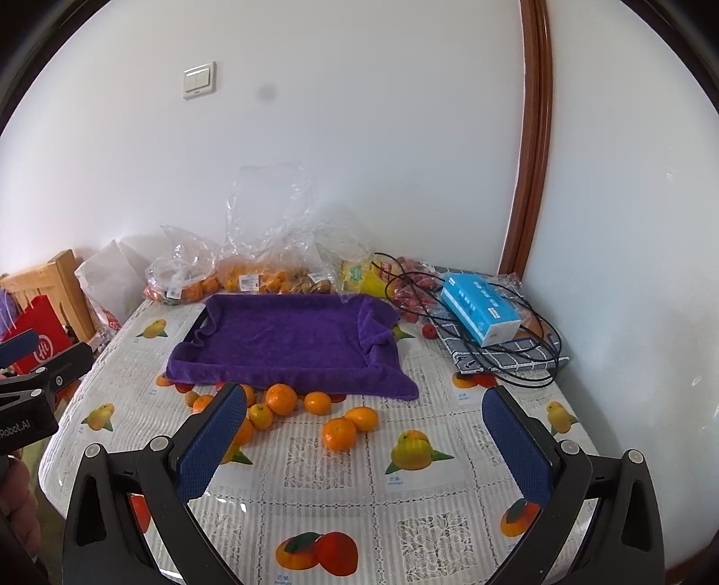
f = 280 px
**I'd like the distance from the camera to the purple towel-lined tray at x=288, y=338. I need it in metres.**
0.472 metres.

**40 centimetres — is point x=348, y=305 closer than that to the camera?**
No.

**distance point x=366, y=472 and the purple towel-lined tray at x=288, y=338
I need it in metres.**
0.272 metres.

